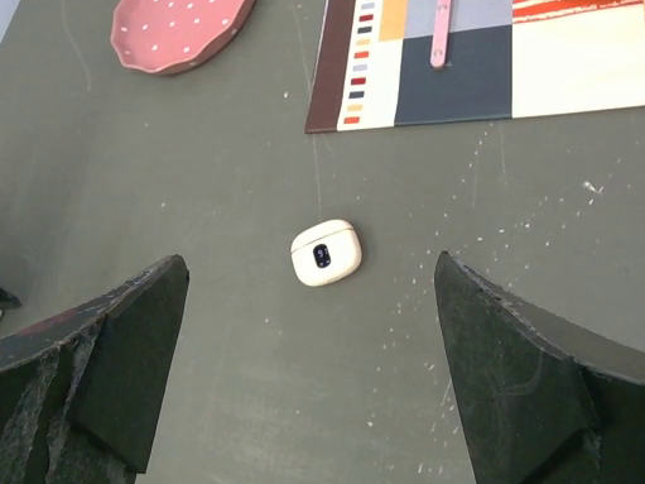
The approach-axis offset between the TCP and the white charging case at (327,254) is 124 millimetres.
